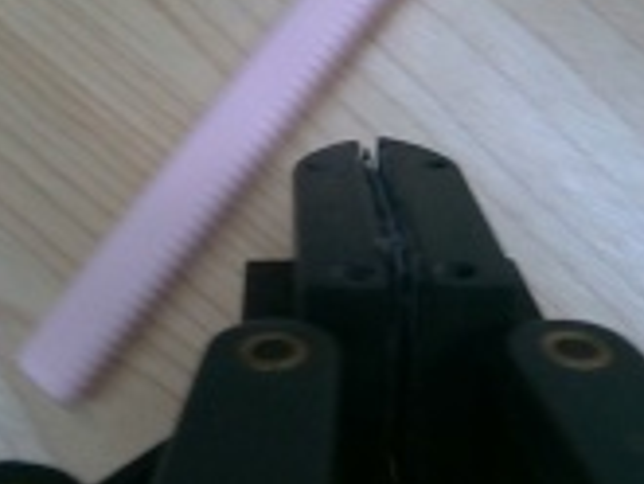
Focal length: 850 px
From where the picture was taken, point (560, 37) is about 14 centimetres away.
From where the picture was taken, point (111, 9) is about 14 centimetres away.
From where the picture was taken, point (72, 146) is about 14 centimetres away.
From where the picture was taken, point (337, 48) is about 14 centimetres away.
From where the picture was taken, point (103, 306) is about 13 centimetres away.
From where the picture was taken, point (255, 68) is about 14 centimetres away.
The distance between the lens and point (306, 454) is 6 centimetres.
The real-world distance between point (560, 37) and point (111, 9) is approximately 8 centimetres.
